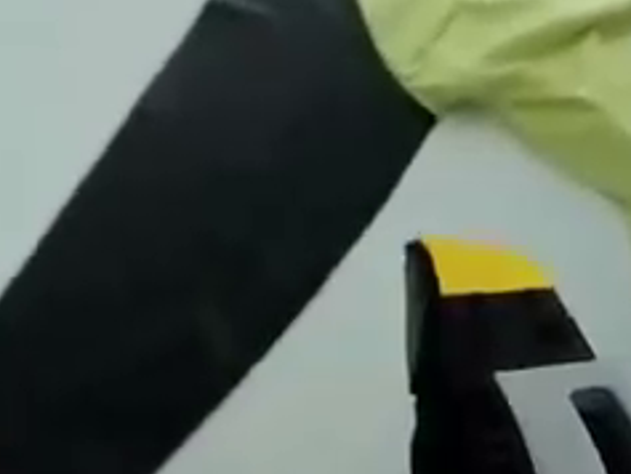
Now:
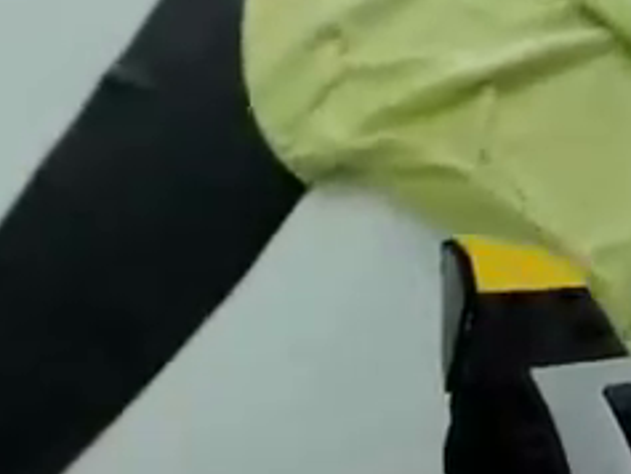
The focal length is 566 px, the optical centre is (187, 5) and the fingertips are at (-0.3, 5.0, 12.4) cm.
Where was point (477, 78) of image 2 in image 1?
[586, 21]
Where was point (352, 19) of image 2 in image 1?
out of view
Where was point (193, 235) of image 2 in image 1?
[321, 167]
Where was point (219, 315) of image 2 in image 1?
[359, 248]
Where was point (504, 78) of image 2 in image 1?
[607, 24]
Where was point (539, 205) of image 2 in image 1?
out of view
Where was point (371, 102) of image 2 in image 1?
[493, 36]
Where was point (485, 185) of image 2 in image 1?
[615, 117]
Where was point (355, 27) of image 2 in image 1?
out of view
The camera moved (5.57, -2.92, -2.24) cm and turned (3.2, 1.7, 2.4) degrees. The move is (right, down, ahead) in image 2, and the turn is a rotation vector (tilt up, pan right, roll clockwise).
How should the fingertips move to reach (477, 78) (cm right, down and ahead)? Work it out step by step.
Same point in image 1: (586, 21)
Lens distortion: too large to triangulate
Estimated depth: about 30.2 cm
Right of the camera: about 17.3 cm
Down from the camera: about 4.3 cm
Offset = (right, down, depth) - fingertips = (17.3, 4.3, 30.2) - (-0.3, 5.0, 12.4) = (17.6, -0.7, 17.8) cm
Between the fingers? no
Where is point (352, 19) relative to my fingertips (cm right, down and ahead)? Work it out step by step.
Same point in image 1: out of view, so can't triangulate
Estimated depth: about 35.6 cm
Right of the camera: about 10.7 cm
Down from the camera: about 0.9 cm
Offset = (right, down, depth) - fingertips = (10.7, 0.9, 35.6) - (-0.3, 5.0, 12.4) = (11.0, -4.1, 23.2) cm
Between the fingers? no
